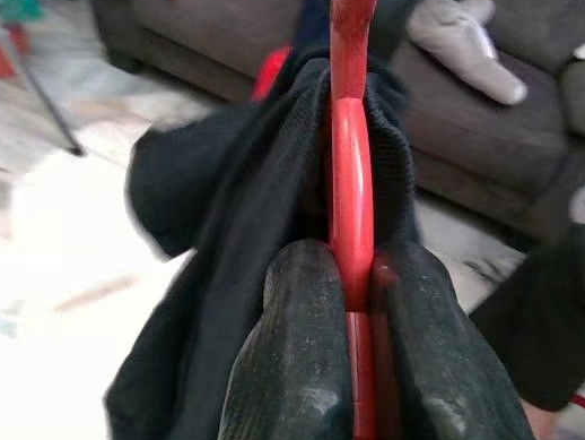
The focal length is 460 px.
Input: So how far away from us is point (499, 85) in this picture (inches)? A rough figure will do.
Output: 46 inches
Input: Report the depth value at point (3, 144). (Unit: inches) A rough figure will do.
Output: 45 inches
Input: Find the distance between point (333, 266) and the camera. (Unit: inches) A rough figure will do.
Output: 3 inches
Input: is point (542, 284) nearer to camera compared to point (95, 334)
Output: Yes
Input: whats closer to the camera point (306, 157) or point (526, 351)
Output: Point (306, 157)
